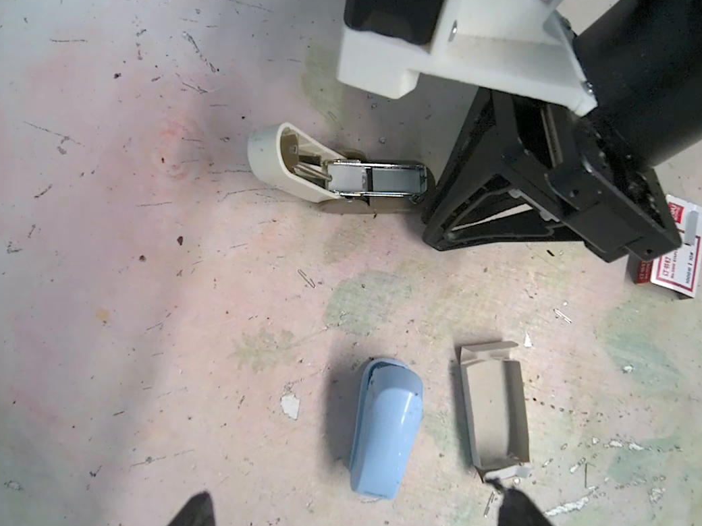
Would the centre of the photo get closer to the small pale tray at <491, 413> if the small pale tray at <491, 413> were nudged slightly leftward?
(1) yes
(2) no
1
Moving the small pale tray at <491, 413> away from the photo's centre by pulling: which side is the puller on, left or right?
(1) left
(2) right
2
